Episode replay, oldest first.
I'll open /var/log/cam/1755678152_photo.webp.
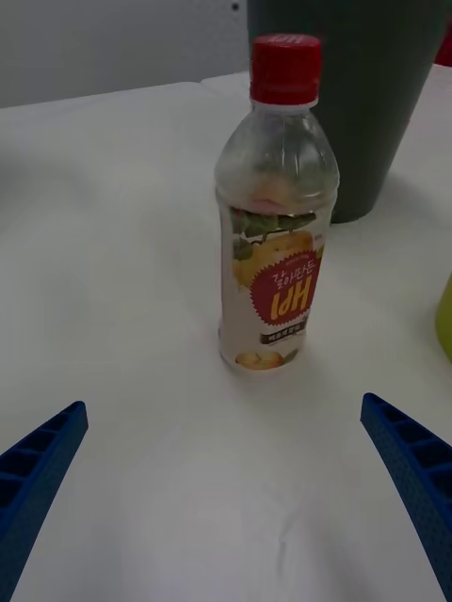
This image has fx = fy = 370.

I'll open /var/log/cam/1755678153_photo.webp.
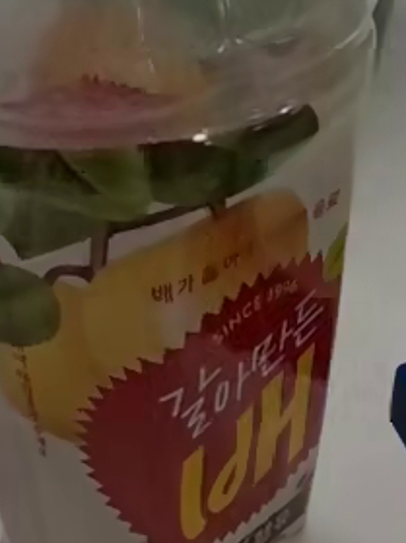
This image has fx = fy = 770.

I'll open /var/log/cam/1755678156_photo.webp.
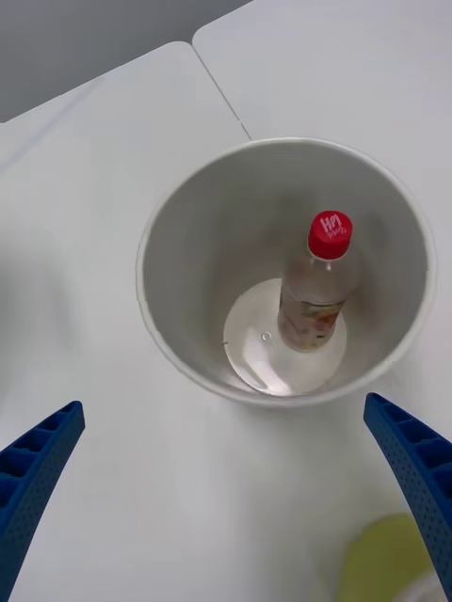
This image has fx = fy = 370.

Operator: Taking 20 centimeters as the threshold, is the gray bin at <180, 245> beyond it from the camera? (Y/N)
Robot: Y.
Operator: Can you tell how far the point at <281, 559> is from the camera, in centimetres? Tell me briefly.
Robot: The camera is 38.8 centimeters from the point at <281, 559>.
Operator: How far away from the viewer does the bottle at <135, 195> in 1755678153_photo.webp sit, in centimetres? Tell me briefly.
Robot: 7.9 centimeters or so.
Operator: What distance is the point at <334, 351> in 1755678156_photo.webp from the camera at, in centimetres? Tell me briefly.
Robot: Its depth is about 44.0 centimeters.
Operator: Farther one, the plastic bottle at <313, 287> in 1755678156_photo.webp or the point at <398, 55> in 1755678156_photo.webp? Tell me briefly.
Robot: Probably the point at <398, 55> in 1755678156_photo.webp.
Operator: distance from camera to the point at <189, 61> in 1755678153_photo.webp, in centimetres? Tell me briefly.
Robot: The point at <189, 61> in 1755678153_photo.webp sits about 7.4 centimeters away.
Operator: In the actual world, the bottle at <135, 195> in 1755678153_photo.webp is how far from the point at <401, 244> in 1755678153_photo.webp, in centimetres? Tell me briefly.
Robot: Best guess: 21.7 centimeters.
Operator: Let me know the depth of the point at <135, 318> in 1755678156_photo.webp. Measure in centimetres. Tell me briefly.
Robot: Estimated at 51.1 centimeters.
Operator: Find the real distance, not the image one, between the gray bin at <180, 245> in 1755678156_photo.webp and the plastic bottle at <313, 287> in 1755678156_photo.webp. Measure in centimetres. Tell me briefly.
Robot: Best guess: 11.9 centimeters.
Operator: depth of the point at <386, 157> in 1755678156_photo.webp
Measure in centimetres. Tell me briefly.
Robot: That's 52.8 centimeters.
